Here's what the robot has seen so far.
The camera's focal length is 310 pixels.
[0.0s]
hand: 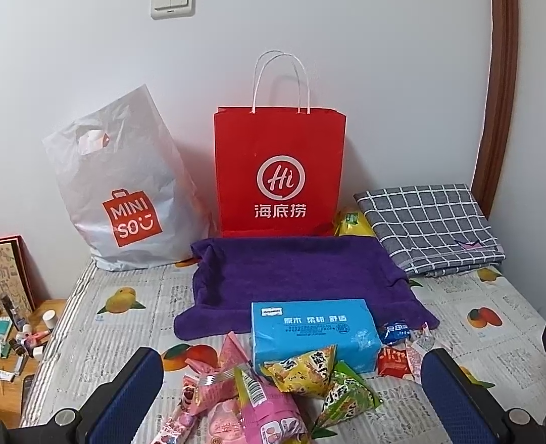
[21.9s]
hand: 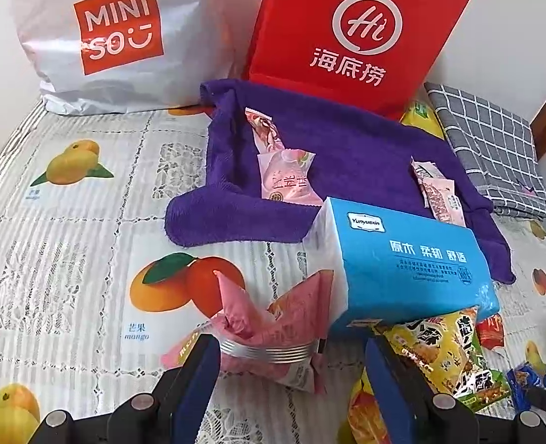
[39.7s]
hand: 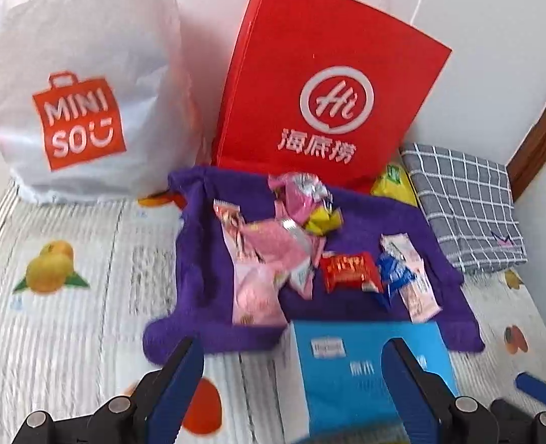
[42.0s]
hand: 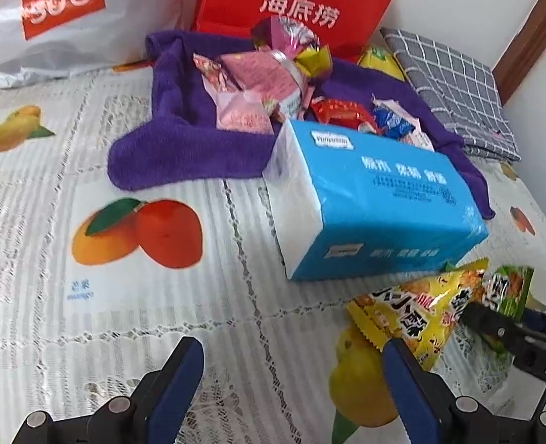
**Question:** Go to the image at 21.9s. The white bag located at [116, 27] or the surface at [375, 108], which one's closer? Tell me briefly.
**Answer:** The white bag located at [116, 27] is nearer the lens.

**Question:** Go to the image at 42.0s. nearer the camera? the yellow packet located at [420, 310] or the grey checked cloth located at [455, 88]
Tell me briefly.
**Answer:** the yellow packet

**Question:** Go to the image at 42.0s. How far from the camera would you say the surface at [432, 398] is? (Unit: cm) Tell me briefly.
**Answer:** Close to 6.7 cm.

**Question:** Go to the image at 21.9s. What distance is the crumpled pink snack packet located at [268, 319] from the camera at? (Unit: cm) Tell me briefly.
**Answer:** Maybe 16.4 cm.

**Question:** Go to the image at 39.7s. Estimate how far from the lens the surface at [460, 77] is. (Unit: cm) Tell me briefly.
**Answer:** I'd say 44.5 cm.

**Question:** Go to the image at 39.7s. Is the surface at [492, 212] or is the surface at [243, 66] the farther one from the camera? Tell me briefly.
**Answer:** The surface at [492, 212] is further away.

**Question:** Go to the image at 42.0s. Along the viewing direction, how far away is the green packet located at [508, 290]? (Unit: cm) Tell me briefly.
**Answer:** Looks like 17.5 cm.

